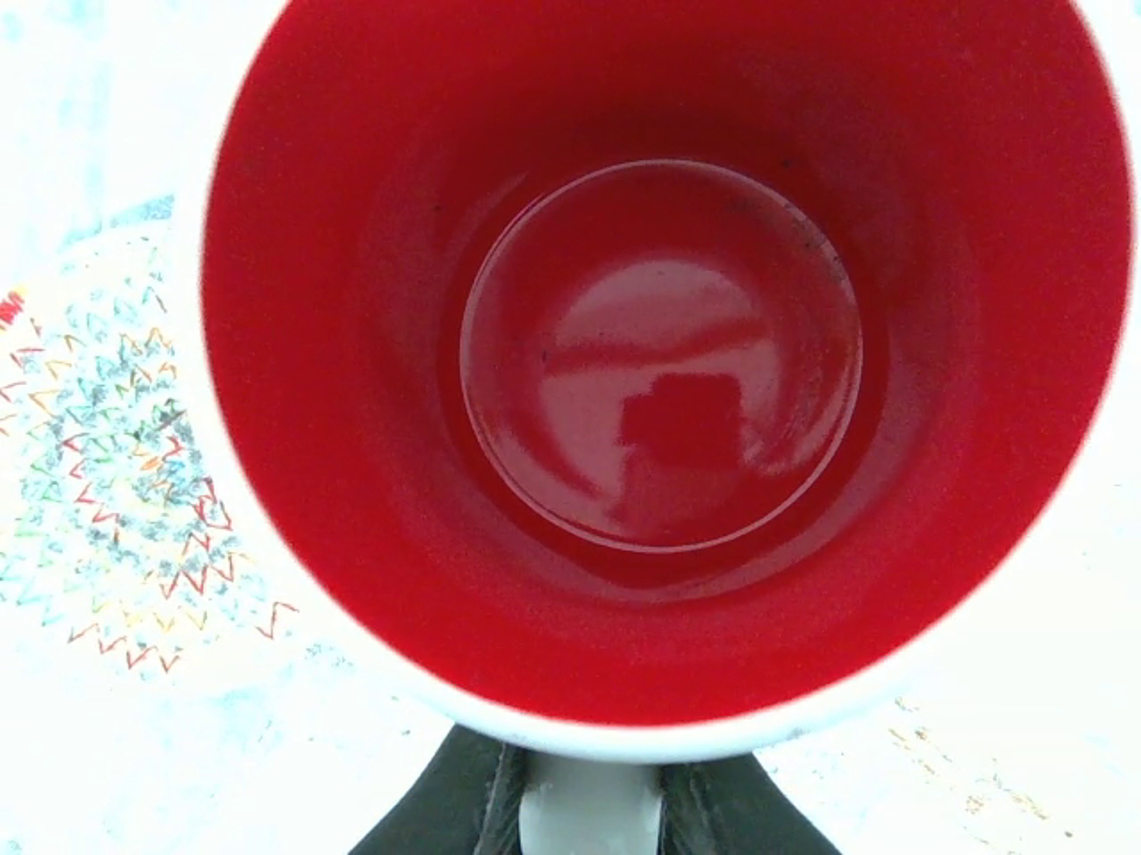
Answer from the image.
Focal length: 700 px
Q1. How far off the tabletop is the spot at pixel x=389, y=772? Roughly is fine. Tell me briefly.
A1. The spot at pixel x=389, y=772 is 0 cm above the tabletop.

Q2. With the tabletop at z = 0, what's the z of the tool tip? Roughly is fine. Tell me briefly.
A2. The fingertips are 5 cm off the tabletop.

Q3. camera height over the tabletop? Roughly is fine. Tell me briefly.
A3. The lens's height over the tabletop is 15 cm.

